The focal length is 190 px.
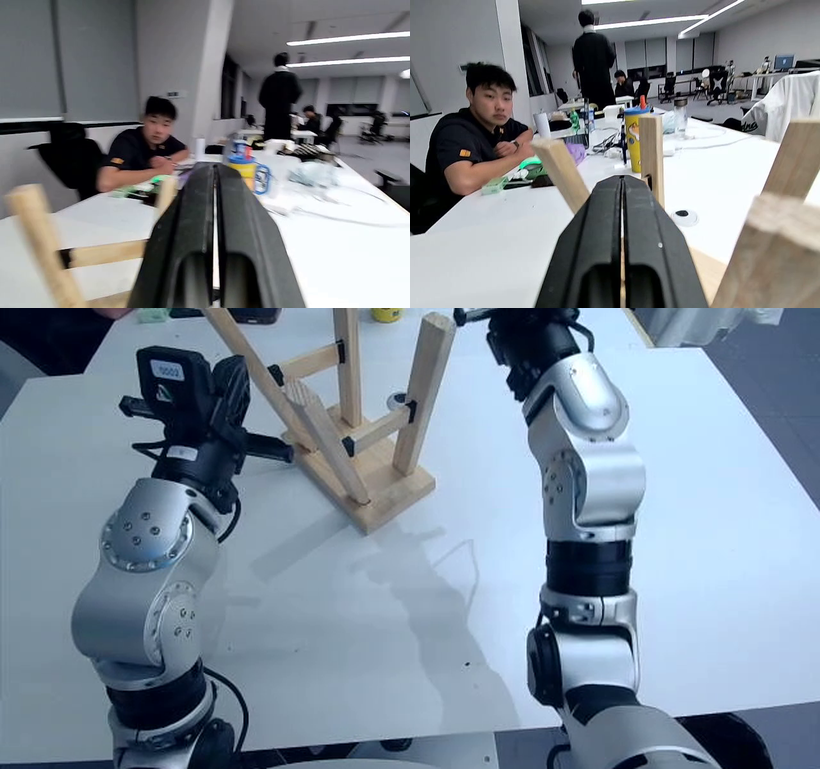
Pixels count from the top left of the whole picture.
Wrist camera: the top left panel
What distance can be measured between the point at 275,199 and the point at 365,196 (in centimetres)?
40.5

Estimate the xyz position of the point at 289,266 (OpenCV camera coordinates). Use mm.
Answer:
(22, 29, 54)

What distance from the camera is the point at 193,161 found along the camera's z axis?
1386 millimetres

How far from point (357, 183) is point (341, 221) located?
445 mm

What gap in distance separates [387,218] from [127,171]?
1.03 metres

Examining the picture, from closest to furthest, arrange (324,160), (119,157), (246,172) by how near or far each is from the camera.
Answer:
1. (246,172)
2. (324,160)
3. (119,157)

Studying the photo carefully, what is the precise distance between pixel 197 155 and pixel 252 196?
4.689 feet

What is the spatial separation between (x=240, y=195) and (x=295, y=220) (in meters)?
0.64

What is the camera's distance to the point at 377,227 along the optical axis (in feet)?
1.89

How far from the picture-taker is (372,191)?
838 millimetres

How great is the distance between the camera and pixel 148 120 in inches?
43.46

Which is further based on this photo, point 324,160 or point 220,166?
point 324,160

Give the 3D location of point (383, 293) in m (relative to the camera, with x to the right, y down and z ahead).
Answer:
(0.330, 0.244, 0.358)

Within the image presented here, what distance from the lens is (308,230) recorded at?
57.1 centimetres

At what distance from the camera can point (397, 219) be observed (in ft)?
2.02

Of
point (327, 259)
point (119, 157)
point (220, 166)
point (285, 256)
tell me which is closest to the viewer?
point (285, 256)

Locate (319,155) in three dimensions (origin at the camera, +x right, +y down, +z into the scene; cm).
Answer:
(81.3, -5.8, 143.5)

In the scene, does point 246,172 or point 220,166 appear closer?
point 220,166

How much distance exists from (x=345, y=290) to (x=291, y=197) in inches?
16.97

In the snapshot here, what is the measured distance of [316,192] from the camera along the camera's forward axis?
32.53 inches

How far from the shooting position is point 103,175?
0.87 metres

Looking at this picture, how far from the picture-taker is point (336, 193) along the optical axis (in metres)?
0.81

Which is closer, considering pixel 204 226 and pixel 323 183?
pixel 204 226
